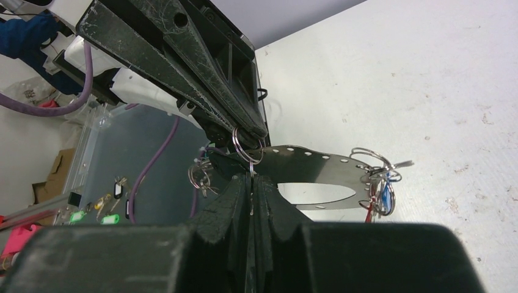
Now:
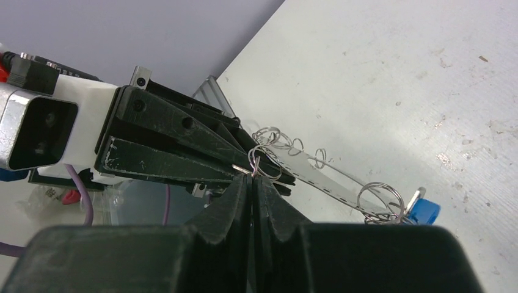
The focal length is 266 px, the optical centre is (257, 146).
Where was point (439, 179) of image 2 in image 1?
[440, 220]
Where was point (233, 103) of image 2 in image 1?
[263, 77]
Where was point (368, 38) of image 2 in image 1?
[421, 70]
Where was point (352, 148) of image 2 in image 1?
[365, 161]
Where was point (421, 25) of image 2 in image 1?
[477, 78]
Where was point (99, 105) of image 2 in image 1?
out of view
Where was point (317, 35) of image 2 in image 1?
[373, 49]
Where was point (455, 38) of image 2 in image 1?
[506, 101]
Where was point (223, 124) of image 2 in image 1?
moved
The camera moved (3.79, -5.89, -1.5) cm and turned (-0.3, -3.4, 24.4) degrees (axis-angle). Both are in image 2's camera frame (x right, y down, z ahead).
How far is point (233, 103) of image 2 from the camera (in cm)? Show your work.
Match in image 1: (263, 77)
Lens distortion: small
Corrected for the turn = (263, 77) rotated by (0.3, 3.4, -24.4) degrees = (249, 76)
Parallax in y = 76 - 103 = -27 px
Pixels from centre = 76 - 146 = -70 px
Depth = (focal length · move down - pixels from centre · move ahead) / parallax = (266 · (-5.89) - (-70) · (-1.5)) / (-27) = (-1566.74 - 105) / (-27) = -1671.74 / (-27) = 61.9 cm
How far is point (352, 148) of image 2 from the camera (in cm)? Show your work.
Match in image 1: (365, 161)
Lens distortion: small
Corrected for the turn = (365, 161) rotated by (0.3, 3.4, -24.4) degrees = (380, 109)
Parallax in y = 109 - 148 = -39 px
Pixels from centre = 109 - 146 = -37 px
Depth = (focal length · move down - pixels from centre · move ahead) / parallax = (266 · (-5.89) - (-37) · (-1.5)) / (-39) = (-1566.74 - 55.5) / (-39) = -1622.24 / (-39) = 41.6 cm
